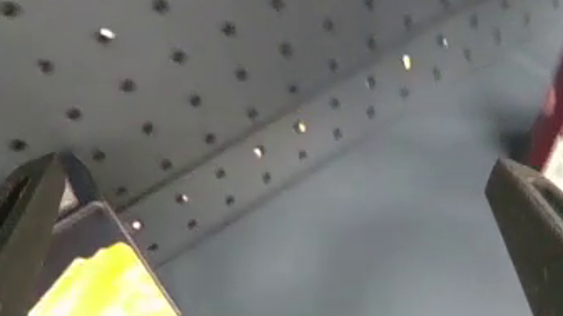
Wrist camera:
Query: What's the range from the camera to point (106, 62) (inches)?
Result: That's 8.2 inches.
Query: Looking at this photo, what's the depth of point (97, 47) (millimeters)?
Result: Its depth is about 202 millimeters.
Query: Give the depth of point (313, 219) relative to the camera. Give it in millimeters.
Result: Around 303 millimeters.
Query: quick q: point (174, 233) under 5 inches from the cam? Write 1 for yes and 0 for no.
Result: 0
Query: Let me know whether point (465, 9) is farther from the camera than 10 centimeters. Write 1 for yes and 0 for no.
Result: 1
